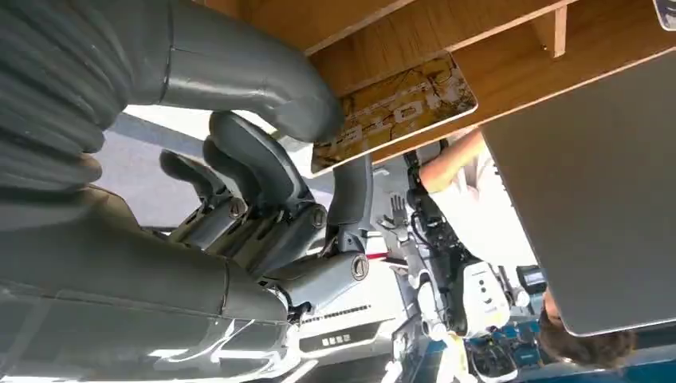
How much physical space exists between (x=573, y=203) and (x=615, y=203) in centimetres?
2.0

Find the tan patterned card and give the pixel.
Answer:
(394, 112)

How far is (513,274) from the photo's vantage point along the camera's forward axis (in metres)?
2.007

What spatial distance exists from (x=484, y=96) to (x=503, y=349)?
2.184m

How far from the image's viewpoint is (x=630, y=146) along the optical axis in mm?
202

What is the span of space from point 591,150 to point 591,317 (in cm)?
9.9

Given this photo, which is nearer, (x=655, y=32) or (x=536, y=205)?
(x=655, y=32)

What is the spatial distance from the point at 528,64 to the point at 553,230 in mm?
116

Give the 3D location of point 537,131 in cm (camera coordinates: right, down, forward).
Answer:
(13.2, -4.1, 22.6)

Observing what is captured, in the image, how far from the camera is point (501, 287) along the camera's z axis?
1.907 m

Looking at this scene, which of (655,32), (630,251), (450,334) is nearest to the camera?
(655,32)

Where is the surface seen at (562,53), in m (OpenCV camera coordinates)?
(0.082, -0.052, 0.126)

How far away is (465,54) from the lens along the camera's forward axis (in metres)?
0.143

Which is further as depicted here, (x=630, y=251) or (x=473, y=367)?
(x=473, y=367)

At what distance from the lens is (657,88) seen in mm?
206

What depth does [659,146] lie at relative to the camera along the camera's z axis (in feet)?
0.644

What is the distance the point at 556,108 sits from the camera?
0.226 metres

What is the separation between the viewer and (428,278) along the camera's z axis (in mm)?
1936
